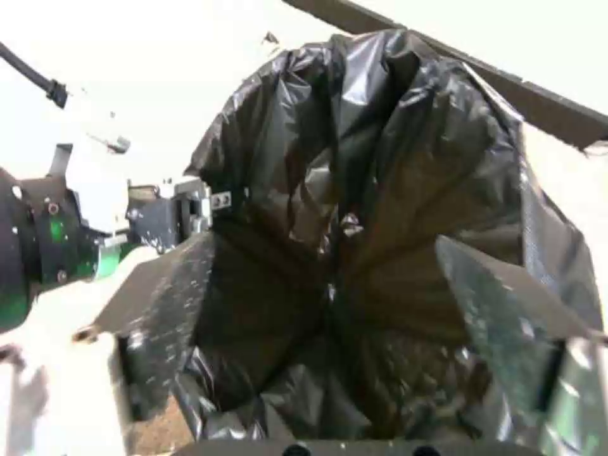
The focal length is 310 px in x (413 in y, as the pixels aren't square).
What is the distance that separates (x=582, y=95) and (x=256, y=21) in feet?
2.029

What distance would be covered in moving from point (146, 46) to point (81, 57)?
0.196 metres

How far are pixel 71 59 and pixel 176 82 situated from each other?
350mm

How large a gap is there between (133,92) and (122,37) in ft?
0.530

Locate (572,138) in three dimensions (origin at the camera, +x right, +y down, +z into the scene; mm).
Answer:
(424, -107, 479)

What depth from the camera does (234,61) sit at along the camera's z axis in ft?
2.247

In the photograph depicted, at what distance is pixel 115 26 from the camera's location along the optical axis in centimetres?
81.8

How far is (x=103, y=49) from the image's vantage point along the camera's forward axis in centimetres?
79.9

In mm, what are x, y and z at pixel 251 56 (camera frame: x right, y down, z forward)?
(-117, -285, 675)

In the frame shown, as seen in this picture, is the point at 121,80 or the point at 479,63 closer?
the point at 479,63

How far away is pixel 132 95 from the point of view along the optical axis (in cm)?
73.4

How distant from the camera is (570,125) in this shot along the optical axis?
0.474 m

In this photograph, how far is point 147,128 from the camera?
69.2 centimetres

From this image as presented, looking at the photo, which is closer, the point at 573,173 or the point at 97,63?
the point at 573,173

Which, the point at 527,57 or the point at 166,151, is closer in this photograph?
the point at 527,57

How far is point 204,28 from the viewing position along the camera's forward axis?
737 millimetres

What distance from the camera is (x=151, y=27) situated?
786 millimetres

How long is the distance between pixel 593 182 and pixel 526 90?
14.5cm

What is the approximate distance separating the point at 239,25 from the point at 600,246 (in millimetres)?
741

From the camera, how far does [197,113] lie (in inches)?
26.40

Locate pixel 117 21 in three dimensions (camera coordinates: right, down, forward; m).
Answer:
(-0.508, -0.421, 0.822)
